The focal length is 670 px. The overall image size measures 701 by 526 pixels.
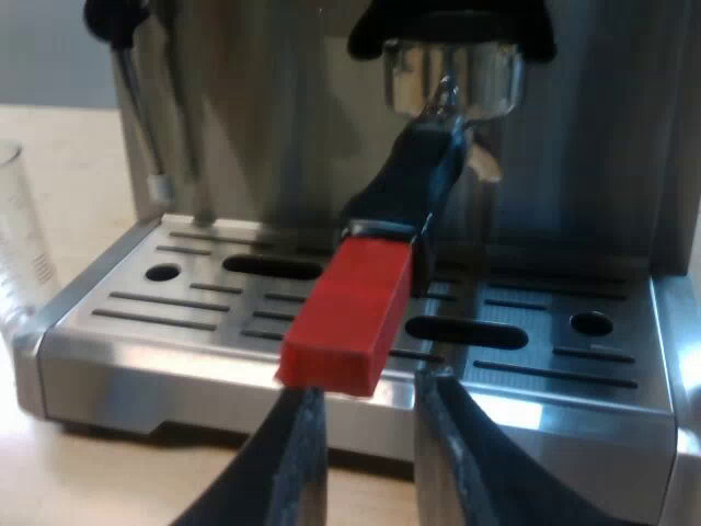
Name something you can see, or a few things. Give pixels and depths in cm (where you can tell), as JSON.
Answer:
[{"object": "tray", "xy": [164, 296], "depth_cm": 34.3}, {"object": "glass", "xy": [21, 242]}, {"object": "metal holder", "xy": [457, 78], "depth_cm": 25.4}, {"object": "table", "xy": [55, 483], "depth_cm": 31.7}, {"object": "coffee machine", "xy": [273, 109], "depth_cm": 35.9}, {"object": "dark handle", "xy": [409, 182], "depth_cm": 20.1}]

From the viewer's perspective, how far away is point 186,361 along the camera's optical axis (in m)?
0.305

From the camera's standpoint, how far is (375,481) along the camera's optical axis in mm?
310

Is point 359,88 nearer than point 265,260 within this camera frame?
Yes

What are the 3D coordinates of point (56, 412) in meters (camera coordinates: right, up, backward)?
(-0.147, -0.067, -0.327)

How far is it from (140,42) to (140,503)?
23.6cm

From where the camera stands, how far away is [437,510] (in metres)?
0.090

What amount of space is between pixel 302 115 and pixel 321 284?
0.211m

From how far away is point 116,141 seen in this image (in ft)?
2.218

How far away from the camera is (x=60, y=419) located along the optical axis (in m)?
0.329

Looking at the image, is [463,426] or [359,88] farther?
[359,88]

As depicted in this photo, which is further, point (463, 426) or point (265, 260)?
point (265, 260)

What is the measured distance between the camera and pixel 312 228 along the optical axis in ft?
1.287

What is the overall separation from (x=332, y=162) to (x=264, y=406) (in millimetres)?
141

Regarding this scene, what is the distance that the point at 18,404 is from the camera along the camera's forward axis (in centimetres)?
33.4

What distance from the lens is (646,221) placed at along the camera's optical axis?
1.118ft

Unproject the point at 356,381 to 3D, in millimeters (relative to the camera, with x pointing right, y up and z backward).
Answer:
(-1, -23, -145)

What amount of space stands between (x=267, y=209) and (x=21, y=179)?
133mm
